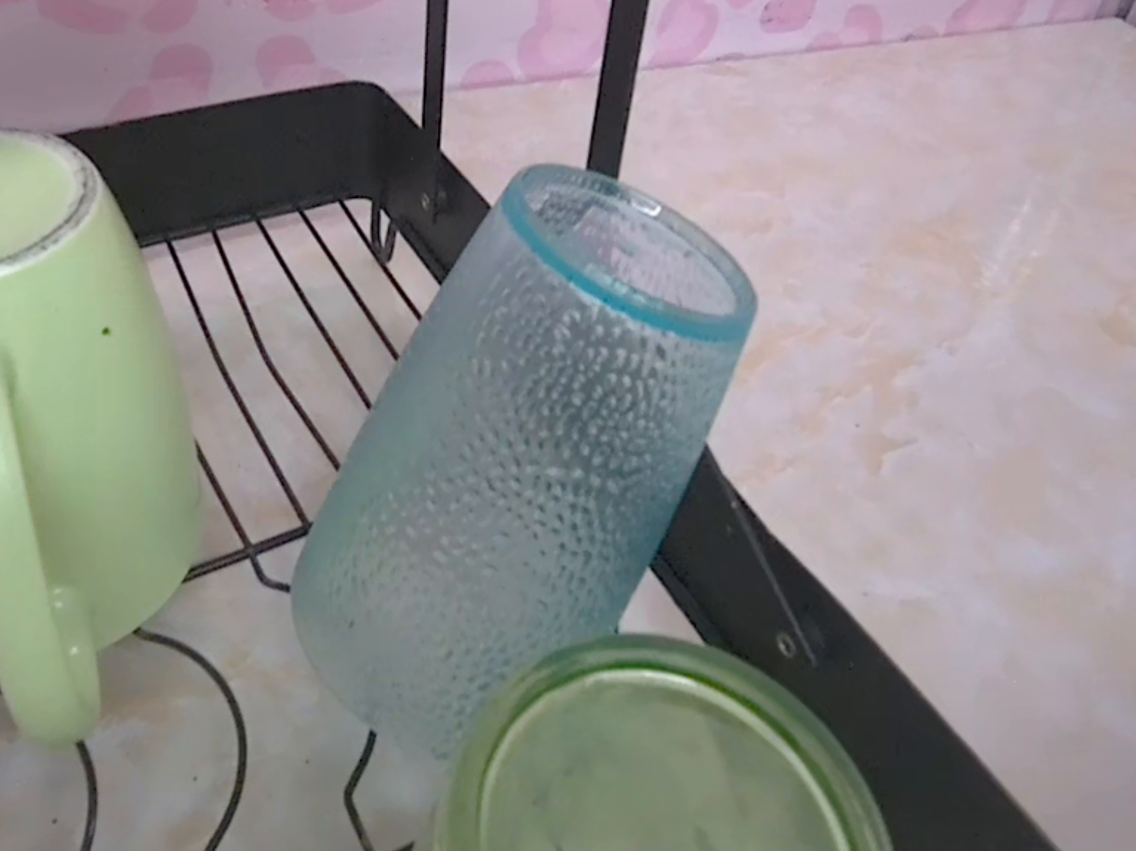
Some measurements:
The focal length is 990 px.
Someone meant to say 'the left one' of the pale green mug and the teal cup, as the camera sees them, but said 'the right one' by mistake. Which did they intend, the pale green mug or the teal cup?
the pale green mug
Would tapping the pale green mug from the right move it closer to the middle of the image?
no
